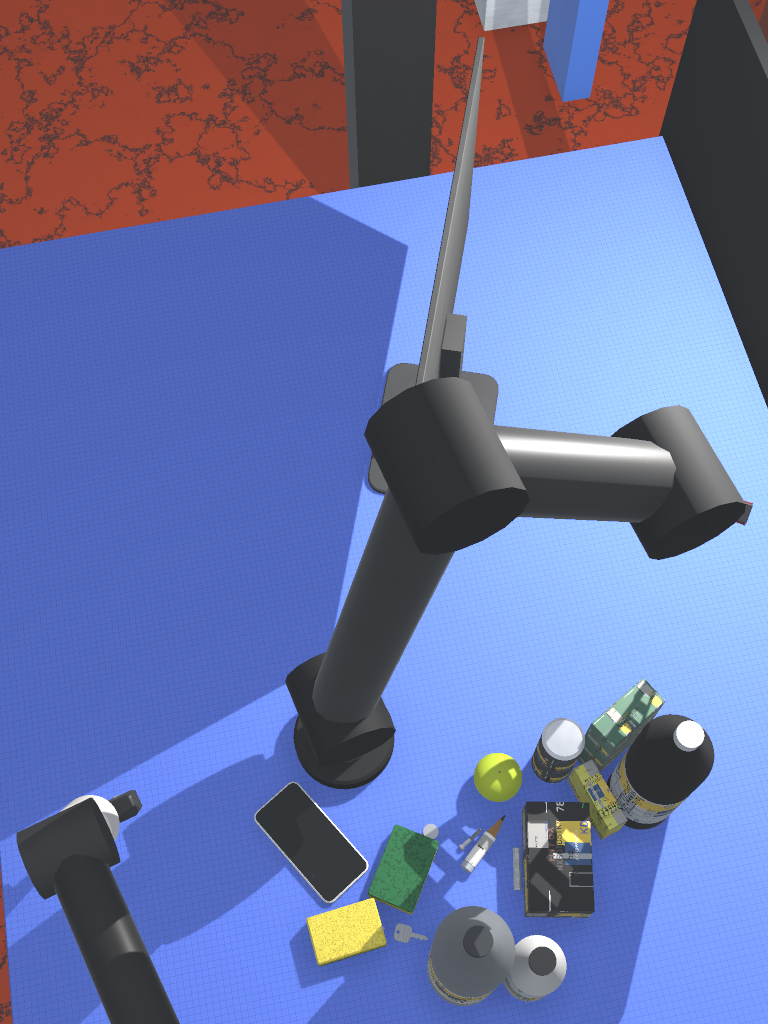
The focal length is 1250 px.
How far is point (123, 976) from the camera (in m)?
1.154
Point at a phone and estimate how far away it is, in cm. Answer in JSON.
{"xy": [311, 842], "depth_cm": 160.2}
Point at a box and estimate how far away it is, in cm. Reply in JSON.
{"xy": [557, 860], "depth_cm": 153.3}
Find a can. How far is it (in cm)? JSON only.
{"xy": [558, 750], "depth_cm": 152.2}
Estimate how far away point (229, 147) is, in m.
3.121
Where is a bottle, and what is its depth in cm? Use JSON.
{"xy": [536, 968], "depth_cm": 138.2}
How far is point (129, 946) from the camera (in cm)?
117.6
